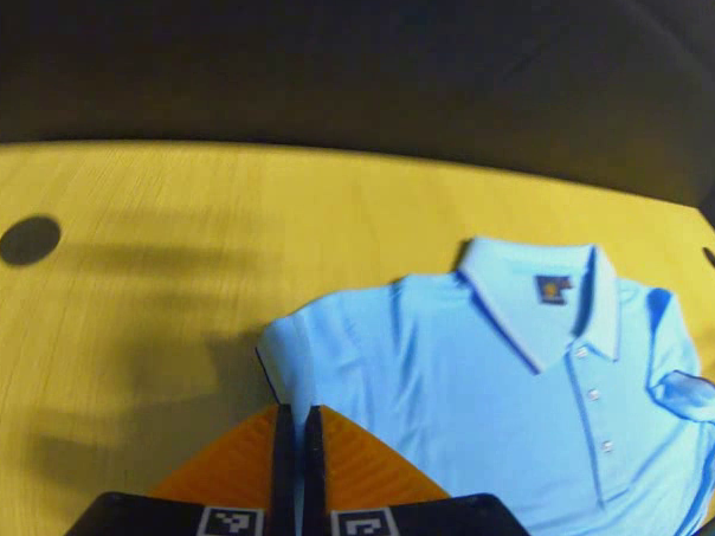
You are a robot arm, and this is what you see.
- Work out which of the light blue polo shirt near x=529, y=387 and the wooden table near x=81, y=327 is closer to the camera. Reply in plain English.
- Should be the wooden table.
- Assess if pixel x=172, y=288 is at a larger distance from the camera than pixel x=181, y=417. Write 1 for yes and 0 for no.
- 1
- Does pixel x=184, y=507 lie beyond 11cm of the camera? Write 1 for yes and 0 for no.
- 0
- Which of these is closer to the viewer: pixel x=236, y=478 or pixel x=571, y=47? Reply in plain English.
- Closer: pixel x=236, y=478
